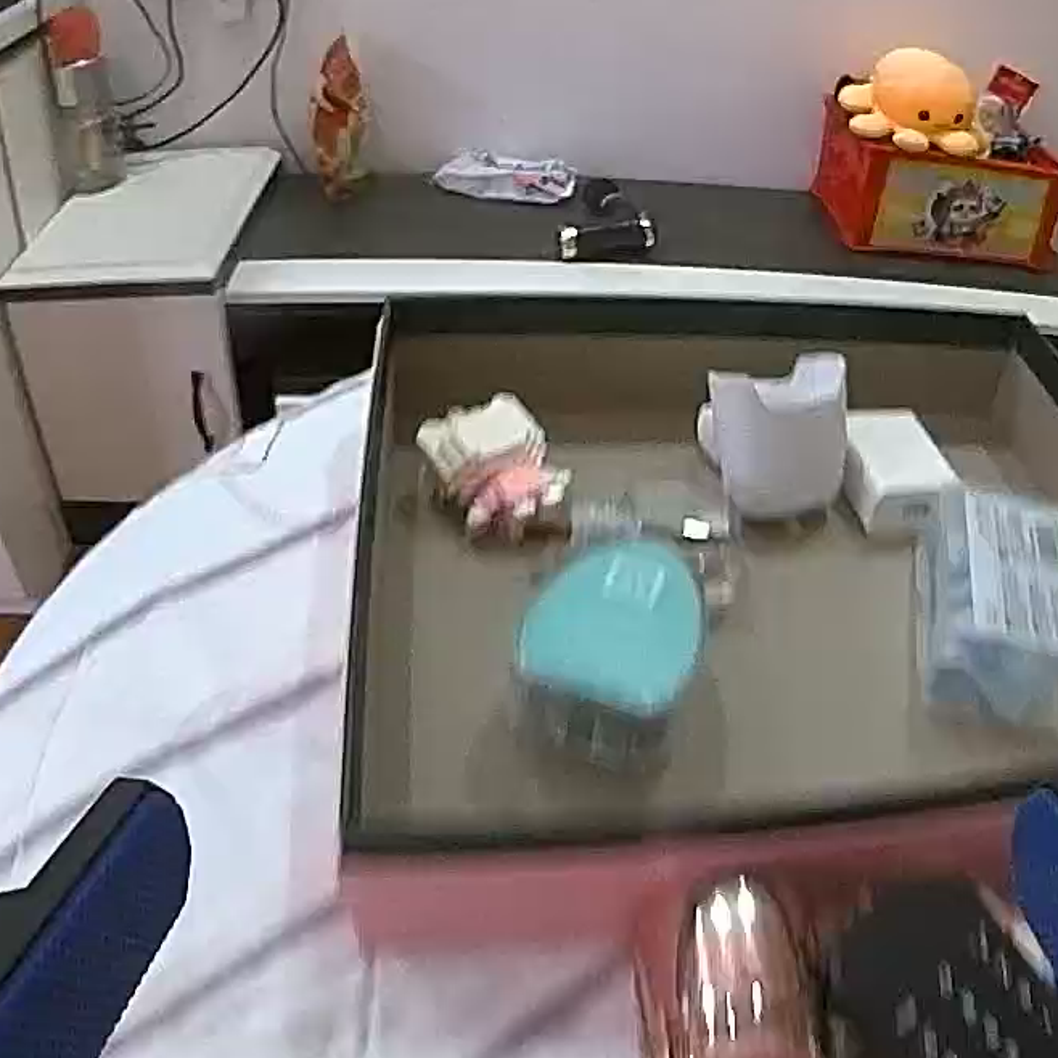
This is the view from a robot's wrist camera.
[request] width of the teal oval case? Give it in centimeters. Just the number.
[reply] 5.0
